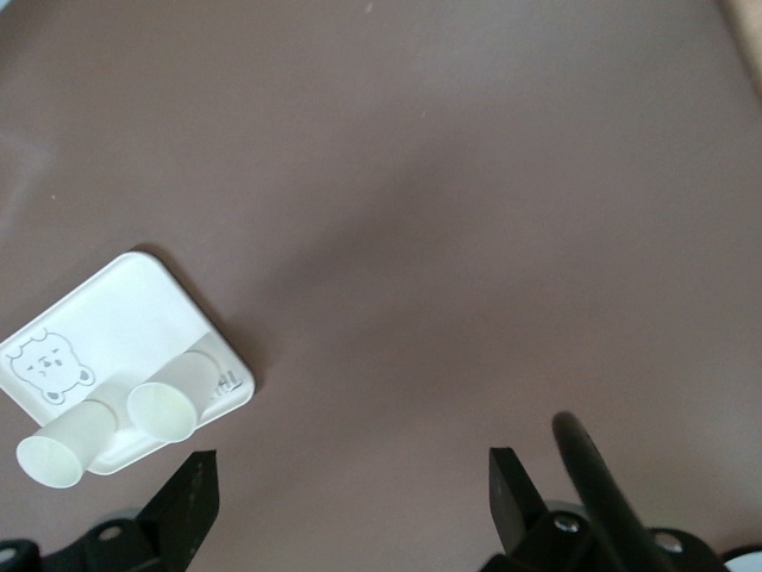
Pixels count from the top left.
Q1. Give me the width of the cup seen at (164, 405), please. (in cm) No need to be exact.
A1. I'd estimate 7 cm.

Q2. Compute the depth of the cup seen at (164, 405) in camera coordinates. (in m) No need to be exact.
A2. The depth is 0.47 m.

